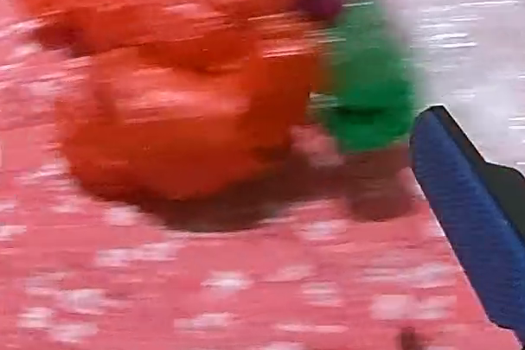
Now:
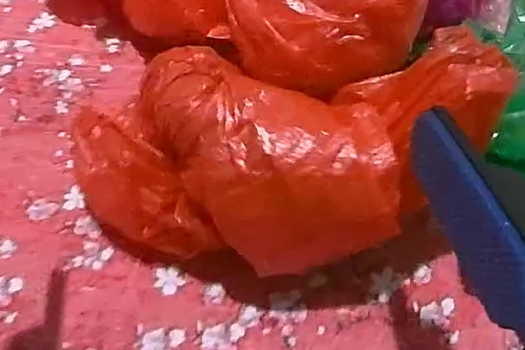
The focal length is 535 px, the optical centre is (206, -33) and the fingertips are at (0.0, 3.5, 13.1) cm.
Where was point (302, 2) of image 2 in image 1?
[192, 9]
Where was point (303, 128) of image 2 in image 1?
[188, 87]
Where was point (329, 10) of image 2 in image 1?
[211, 12]
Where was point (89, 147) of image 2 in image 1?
[57, 123]
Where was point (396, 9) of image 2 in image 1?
[261, 6]
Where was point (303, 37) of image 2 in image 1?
[193, 32]
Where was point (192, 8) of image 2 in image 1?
[127, 23]
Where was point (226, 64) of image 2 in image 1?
[141, 56]
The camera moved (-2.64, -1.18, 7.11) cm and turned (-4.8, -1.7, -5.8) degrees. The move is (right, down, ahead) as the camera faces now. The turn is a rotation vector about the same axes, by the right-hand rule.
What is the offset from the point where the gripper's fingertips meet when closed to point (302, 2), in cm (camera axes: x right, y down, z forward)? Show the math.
Same point in image 1: (192, 9)
Lens distortion: small
Corrected for the turn = (192, 9) rotated by (4.8, 1.7, 5.8) degrees = (206, -37)
Shift in x = 206 - 302 = -96 px
Pixels from centre = 206 - 206 = 0 px
Depth = (focal length * move right - pixels from centre * move ahead) / shift = (535 * (-2.64) - 0 * 7.11) / (-96) = (-1412.4 - 0) / (-96) = -1412.4 / (-96) = 14.7 cm
Right of the camera = (x - centre x) * depth / focal length = (302 - 206) * 14.7 / 535 = 2.6 cm
Down from the camera = (y - centre y) * depth / focal length = (2 - (-33)) * 14.7 / 535 = 1.0 cm
From the fingertips = (right, down, depth) - fingertips = (2.6, 1.0, 14.7) - (0.0, 3.5, 13.1) = (2.6, -2.5, 1.6) cm
Between the fingers? no
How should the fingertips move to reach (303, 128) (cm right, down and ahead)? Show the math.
Same point in image 1: (188, 87)
Lens distortion: small
Corrected for the turn = (188, 87) rotated by (4.8, 1.7, 5.8) degrees = (194, 39)
Shift in x = 194 - 303 = -109 px
Pixels from centre = 194 - 206 = -12 px
Depth = (focal length * move right - pixels from centre * move ahead) / shift = (535 * (-2.64) - (-12) * 7.11) / (-109) = (-1412.4 - (-85.32)) / (-109) = -1327.08 / (-109) = 12.2 cm
Right of the camera: about 2.3 cm
Down from the camera: about 3.8 cm
From the fingertips = (right, down, depth) - fingertips = (2.3, 3.8, 12.2) - (0.0, 3.5, 13.1) = (2.3, 0.3, -0.9) cm
Between the fingers? maybe
